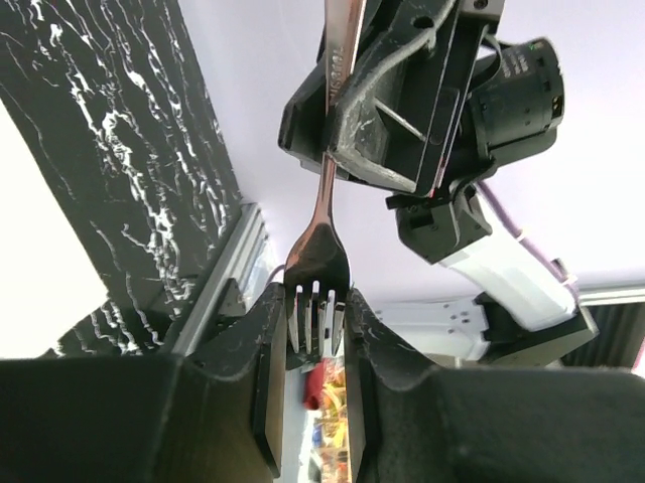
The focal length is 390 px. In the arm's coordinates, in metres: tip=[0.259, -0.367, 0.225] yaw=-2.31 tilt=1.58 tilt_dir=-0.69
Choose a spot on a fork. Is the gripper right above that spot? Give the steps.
Fork: pixel (316, 281)
Where the gripper would land: (318, 296)
Error right in the picture: about -0.008 m
Error up in the picture: about 0.000 m
Picture right, in the arm's axes = (cos(yaw), sin(yaw)) = (cos(-2.31), sin(-2.31)) = (-0.674, -0.739)
Picture up, in the arm's axes = (-sin(yaw), cos(yaw)) = (0.739, -0.674)
Move = error right * picture right + error up * picture up = -0.008 * (-0.674, -0.739) + 0.000 * (0.739, -0.674) = (0.005, 0.006) m
Goal = tip + move = (0.259, -0.367) + (0.005, 0.006) = (0.264, -0.361) m
Distance to move = sqrt(0.005^2 + 0.006^2) = 0.008 m
Lined up (within 0.02 m)? 0.008 < 0.02, so yes
